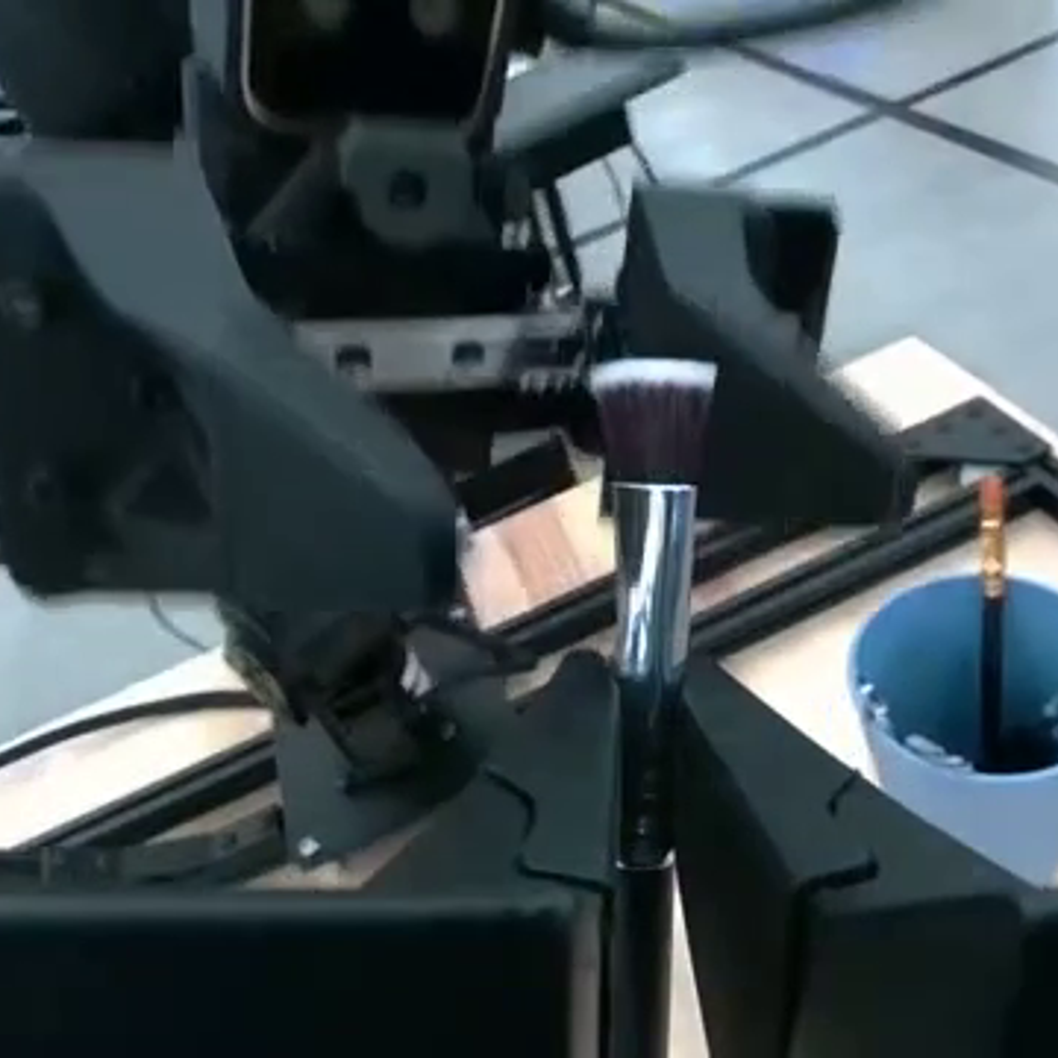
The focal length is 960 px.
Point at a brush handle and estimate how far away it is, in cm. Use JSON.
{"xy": [650, 504], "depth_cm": 9.6}
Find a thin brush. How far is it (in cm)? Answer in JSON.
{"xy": [991, 483], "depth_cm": 34.1}
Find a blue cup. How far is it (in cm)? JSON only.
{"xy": [1009, 812], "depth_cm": 29.7}
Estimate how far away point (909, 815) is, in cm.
6.8
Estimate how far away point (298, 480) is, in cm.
9.5
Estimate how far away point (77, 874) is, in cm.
44.3
